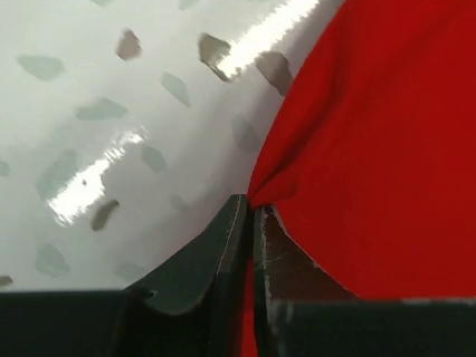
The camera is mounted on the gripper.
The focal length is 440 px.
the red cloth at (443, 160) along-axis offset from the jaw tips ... 1.3 in
